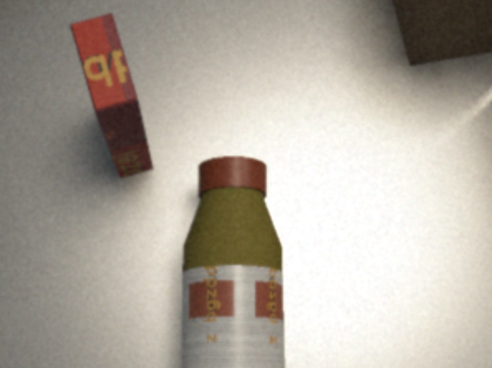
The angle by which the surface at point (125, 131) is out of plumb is 0°.
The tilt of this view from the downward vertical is 17°.
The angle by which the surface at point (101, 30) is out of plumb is 90°.
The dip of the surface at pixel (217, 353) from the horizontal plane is 18°.
